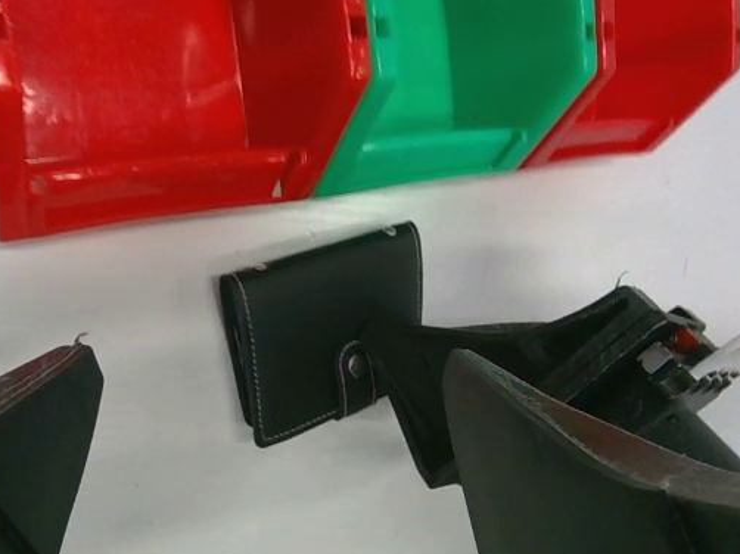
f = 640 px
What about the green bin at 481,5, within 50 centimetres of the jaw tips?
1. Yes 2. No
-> 1.
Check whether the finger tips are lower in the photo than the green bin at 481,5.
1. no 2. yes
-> 2.
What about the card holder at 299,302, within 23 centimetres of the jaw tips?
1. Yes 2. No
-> 1.
